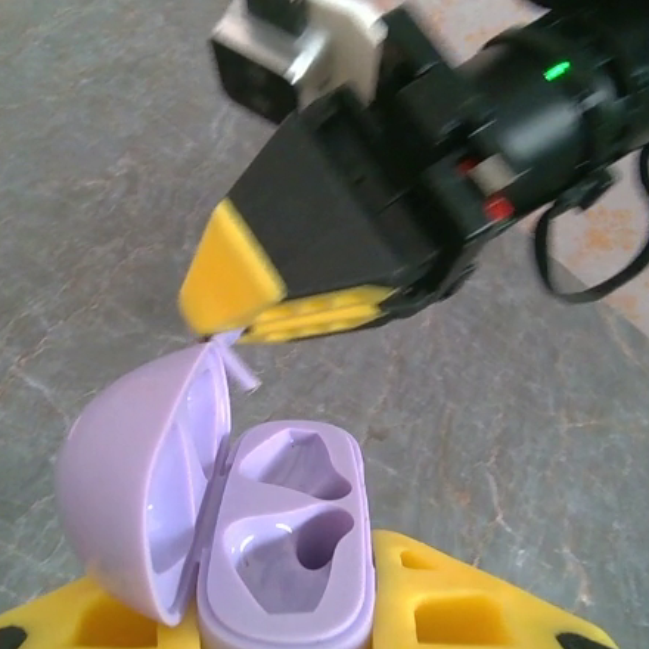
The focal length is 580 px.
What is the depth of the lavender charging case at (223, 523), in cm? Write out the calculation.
True size ≈ 3.7 cm
Opposite edges: (64, 523), (368, 523)
Apparent size = 368 - 64 = 304 px
Distance from the camera = focal length · true size / apparent size = 580 · 3.7 / 304 = 7.1 cm
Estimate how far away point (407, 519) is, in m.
0.33
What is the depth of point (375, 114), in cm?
17.8
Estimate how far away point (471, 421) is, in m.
0.40
